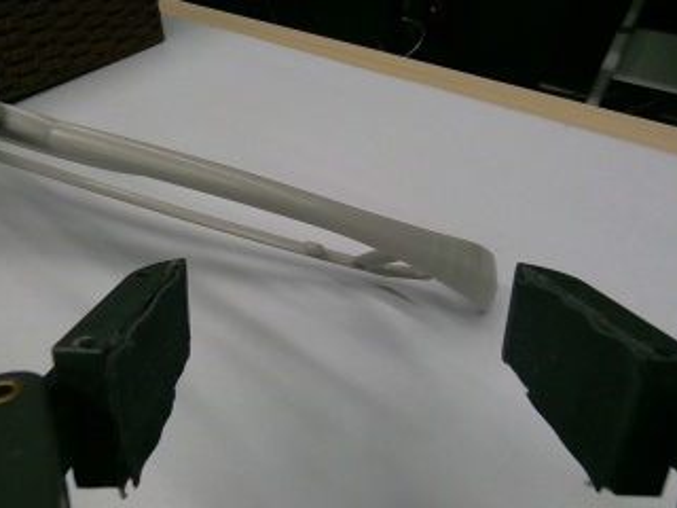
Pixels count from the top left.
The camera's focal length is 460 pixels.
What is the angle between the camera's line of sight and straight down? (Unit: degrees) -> 45
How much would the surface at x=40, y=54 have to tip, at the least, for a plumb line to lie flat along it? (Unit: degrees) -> 3
